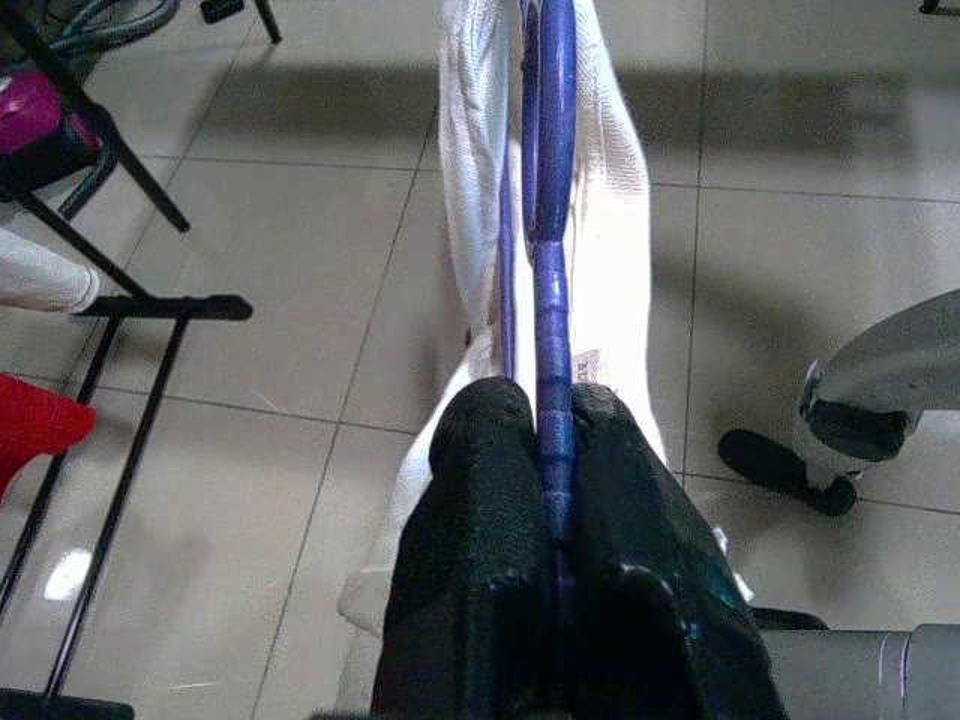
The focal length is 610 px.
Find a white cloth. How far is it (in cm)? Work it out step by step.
Position in the image: (38, 278)
Edge pixels: (27, 307), (53, 252)
Size in pixels = √((53 − 27)² + (307 − 252)²) = 61 px
True size ≈ 6.9 cm
Depth = focal length × true size ÷ size in pixels = 610 × 6.9 ÷ 61 = 69.0 cm
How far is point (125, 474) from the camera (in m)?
0.964
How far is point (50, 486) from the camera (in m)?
0.969
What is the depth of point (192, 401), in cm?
101.2
